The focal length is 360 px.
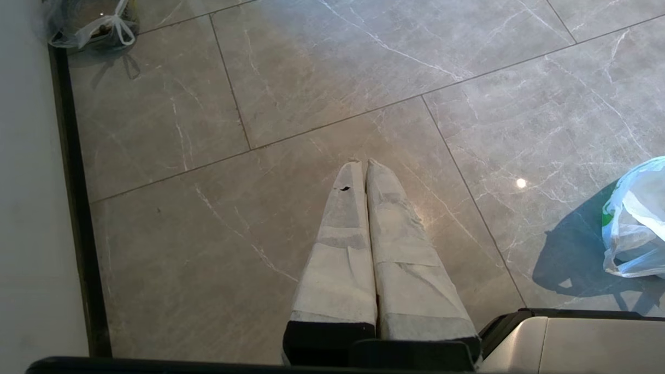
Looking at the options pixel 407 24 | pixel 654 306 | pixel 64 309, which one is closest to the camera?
pixel 64 309

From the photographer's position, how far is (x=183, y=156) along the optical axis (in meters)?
0.785

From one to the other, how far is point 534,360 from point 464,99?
1.899ft

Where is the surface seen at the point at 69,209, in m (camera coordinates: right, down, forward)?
(-0.531, 0.045, 0.706)

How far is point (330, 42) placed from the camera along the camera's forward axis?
0.880 meters

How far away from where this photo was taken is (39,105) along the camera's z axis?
0.721 m

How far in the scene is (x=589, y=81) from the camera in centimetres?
83.5

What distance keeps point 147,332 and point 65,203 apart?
0.306m

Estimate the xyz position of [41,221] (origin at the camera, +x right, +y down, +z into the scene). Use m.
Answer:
(-0.518, 0.062, 0.622)

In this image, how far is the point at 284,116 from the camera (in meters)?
0.815

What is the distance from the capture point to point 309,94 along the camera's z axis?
83.3 centimetres

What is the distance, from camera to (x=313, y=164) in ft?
2.545

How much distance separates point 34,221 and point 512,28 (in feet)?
3.618

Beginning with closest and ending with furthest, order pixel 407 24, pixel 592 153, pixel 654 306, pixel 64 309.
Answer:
pixel 64 309 < pixel 654 306 < pixel 592 153 < pixel 407 24

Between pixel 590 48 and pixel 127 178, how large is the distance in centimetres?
112.8

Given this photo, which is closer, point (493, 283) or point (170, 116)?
point (493, 283)

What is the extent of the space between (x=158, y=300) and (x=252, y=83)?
1.694ft

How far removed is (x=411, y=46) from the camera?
2.865ft

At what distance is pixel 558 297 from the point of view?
2.232ft

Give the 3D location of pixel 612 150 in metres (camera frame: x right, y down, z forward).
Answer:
(0.612, -0.080, 0.778)

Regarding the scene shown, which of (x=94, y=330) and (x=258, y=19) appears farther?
(x=258, y=19)

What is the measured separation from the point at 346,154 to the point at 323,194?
0.341ft

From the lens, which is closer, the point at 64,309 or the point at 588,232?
the point at 64,309
